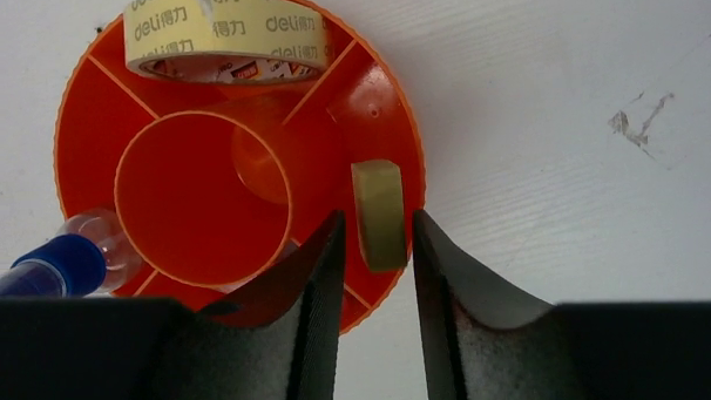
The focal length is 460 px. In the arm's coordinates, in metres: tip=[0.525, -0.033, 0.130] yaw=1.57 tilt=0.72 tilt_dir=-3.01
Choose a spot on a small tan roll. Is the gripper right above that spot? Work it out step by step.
Small tan roll: pixel (379, 191)
Where the gripper would land: (379, 206)
Offset right in the picture ≈ 0.001 m
Offset up in the picture ≈ 0.007 m
Picture right, in the arm's axes = (cos(yaw), sin(yaw)) = (cos(1.57), sin(1.57)) = (0.001, 1.000)
Picture up, in the arm's axes = (-sin(yaw), cos(yaw)) = (-1.000, 0.001)
Move = offset right × picture right + offset up × picture up = 0.001 × (0.001, 1.000) + 0.007 × (-1.000, 0.001) = (-0.007, 0.001) m
Target = tip + move = (0.525, -0.033) + (-0.007, 0.001) = (0.518, -0.032) m
Length of the move = √((-0.007)² + 0.001²) = 0.007 m
Lined up (within 0.02 m)? 0.007 < 0.02, so yes
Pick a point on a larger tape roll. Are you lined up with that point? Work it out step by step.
Larger tape roll: pixel (225, 36)
Where the gripper would land: (379, 206)
Offset right in the picture ≈ -0.042 m
Offset up in the picture ≈ 0.053 m
Picture right, in the arm's axes = (cos(yaw), sin(yaw)) = (cos(1.57), sin(1.57)) = (0.001, 1.000)
Picture up, in the arm's axes = (-sin(yaw), cos(yaw)) = (-1.000, 0.001)
Move = offset right × picture right + offset up × picture up = -0.042 × (0.001, 1.000) + 0.053 × (-1.000, 0.001) = (-0.053, -0.042) m
Target = tip + move = (0.525, -0.033) + (-0.053, -0.042) = (0.472, -0.075) m
Length of the move = √((-0.053)² + (-0.042)²) = 0.068 m
Lined up (within 0.02 m)? 0.068 ≥ 0.02, so no
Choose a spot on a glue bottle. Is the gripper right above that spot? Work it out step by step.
Glue bottle: pixel (58, 264)
Where the gripper would land: (379, 206)
Offset right in the picture ≈ -0.101 m
Offset up in the picture ≈ -0.018 m
Picture right, in the arm's axes = (cos(yaw), sin(yaw)) = (cos(1.57), sin(1.57)) = (0.001, 1.000)
Picture up, in the arm's axes = (-sin(yaw), cos(yaw)) = (-1.000, 0.001)
Move = offset right × picture right + offset up × picture up = -0.101 × (0.001, 1.000) + (-0.018) × (-1.000, 0.001) = (0.018, -0.101) m
Target = tip + move = (0.525, -0.033) + (0.018, -0.101) = (0.543, -0.134) m
Length of the move = √(0.018² + (-0.101)²) = 0.103 m
Lined up (within 0.02 m)? 0.103 ≥ 0.02, so no
